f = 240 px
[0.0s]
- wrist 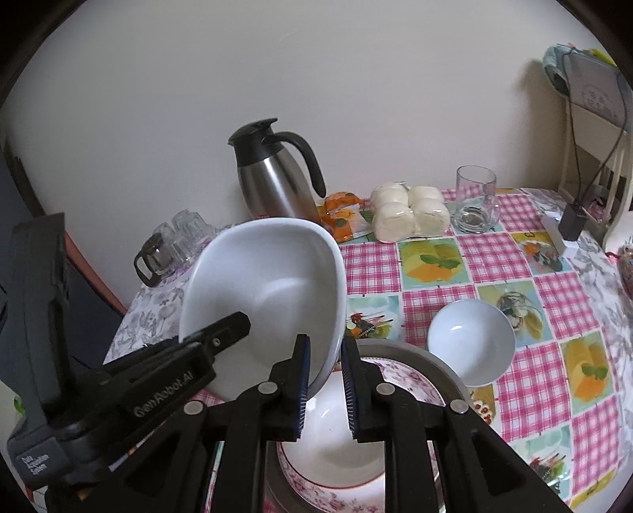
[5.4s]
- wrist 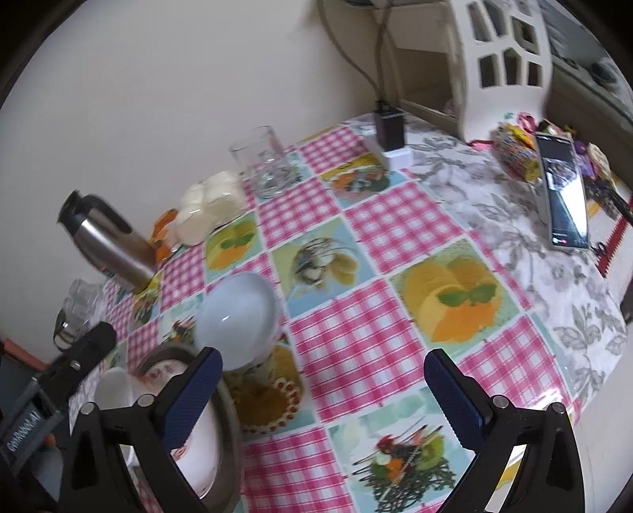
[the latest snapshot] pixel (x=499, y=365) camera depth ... 18.2 cm
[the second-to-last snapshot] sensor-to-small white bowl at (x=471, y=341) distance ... 26.8 cm
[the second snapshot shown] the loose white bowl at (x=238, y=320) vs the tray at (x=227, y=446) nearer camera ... the tray
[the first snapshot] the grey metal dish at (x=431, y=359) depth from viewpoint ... 23.0 cm
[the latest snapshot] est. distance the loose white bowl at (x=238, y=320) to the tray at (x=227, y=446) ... 15.6 cm
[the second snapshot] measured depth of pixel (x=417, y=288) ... 25.5 cm
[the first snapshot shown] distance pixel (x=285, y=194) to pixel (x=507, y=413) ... 48.5 cm
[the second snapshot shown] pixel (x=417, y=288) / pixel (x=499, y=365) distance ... 12.7 cm
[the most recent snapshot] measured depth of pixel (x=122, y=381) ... 15.9 cm
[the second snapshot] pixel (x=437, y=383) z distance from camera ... 8.9 cm
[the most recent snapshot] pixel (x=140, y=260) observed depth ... 42.3 cm
